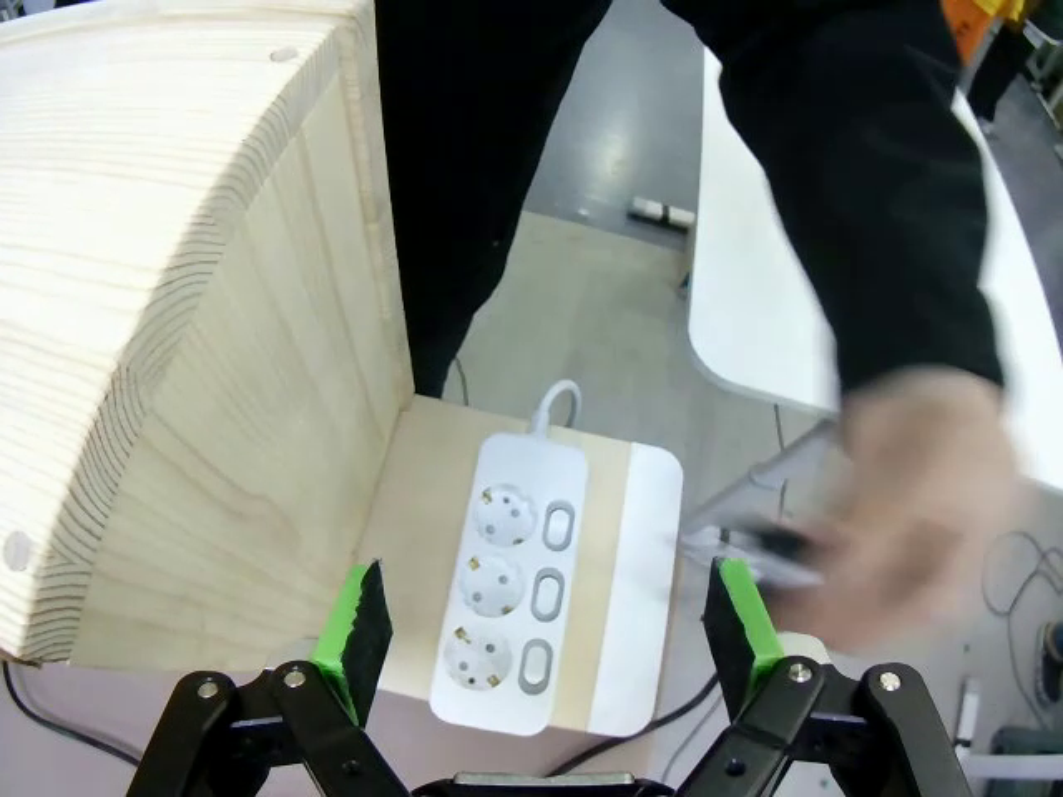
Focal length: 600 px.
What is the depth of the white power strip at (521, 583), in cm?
34.7
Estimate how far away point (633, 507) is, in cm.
40.6
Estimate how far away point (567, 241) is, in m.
1.688
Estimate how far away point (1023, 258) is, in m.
0.737
